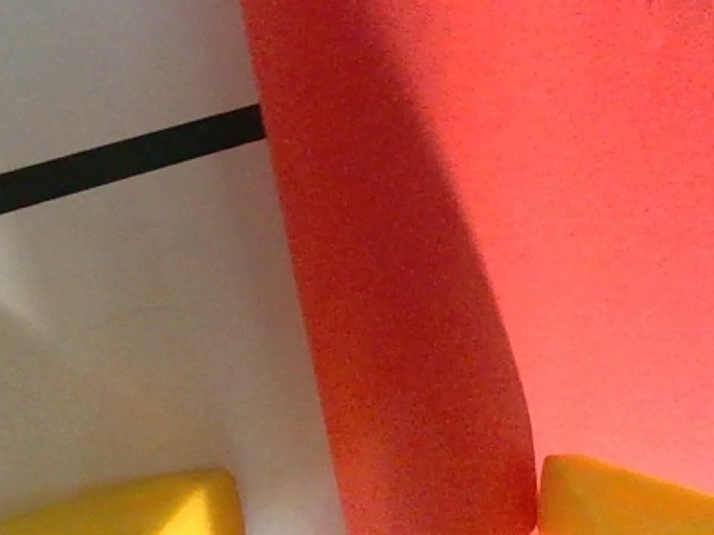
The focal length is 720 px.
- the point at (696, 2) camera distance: 3.7 in
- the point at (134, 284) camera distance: 3.1 in
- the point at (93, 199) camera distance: 2.9 in
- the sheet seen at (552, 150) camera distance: 3.6 in
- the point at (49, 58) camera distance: 2.7 in
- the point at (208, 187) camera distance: 3.1 in
